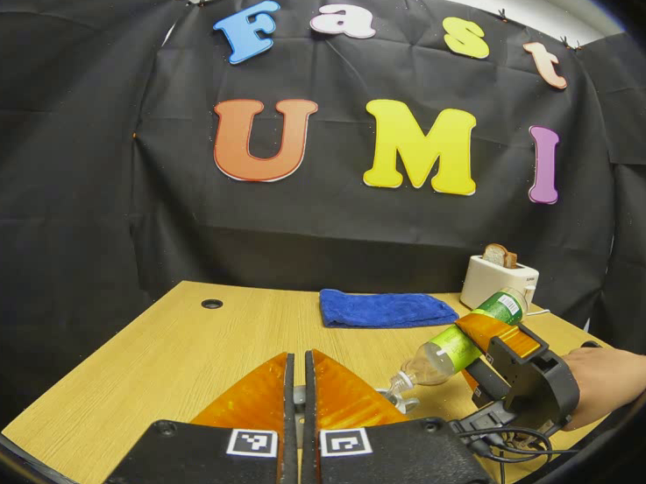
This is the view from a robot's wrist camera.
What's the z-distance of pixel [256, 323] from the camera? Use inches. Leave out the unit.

22.3

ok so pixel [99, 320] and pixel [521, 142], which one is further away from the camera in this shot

pixel [521, 142]

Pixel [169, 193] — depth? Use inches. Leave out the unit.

29.5

